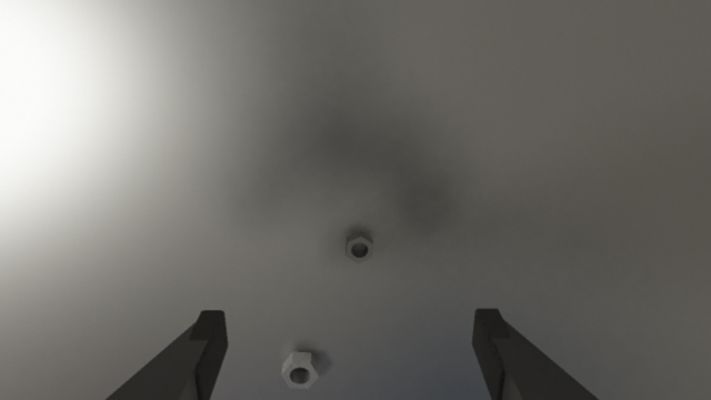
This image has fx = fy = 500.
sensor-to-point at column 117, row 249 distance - 184 mm
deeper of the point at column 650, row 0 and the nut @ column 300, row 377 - the nut @ column 300, row 377
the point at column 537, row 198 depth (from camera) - 184 mm
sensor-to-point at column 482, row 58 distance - 164 mm
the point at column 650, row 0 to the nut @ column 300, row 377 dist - 185 mm
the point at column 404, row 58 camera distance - 163 mm
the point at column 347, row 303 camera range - 197 mm
